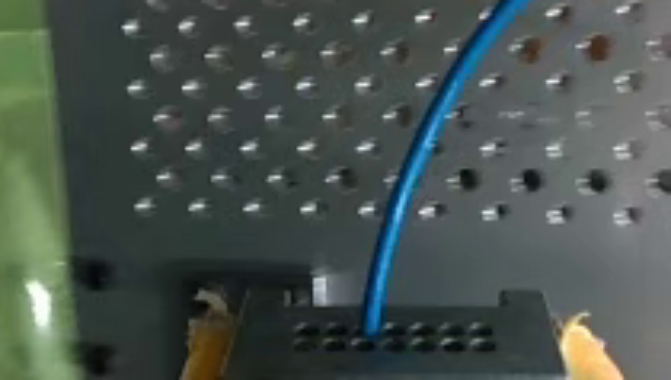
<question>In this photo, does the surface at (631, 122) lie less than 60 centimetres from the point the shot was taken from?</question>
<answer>yes</answer>
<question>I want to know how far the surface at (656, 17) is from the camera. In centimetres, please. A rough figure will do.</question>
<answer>The depth is 28 centimetres.</answer>
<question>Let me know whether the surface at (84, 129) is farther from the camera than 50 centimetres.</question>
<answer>no</answer>
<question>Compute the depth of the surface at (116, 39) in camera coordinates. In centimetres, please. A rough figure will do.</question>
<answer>Roughly 33 centimetres from the viewpoint.</answer>
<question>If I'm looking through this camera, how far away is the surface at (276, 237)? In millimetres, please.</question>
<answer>Close to 320 millimetres.</answer>
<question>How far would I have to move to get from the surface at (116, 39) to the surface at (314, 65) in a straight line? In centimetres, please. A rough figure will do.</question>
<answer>It comes to 7 centimetres.</answer>
